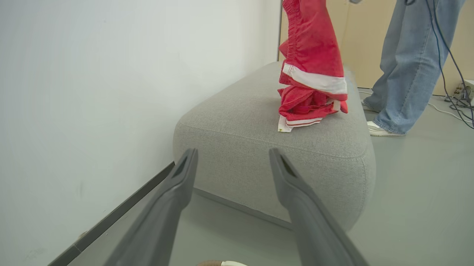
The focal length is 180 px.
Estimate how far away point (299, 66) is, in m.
0.377
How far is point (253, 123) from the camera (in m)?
0.502
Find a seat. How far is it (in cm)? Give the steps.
Pixel: (237, 114)
Edge pixels: (174, 132), (374, 153)
Apparent size = √((374 - 174)² + (153 - 132)²) = 201 px
True size ≈ 56.7 cm
Depth = focal length × true size / apparent size = 180 × 56.7 / 201 = 50.8 cm
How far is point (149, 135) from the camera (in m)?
0.748
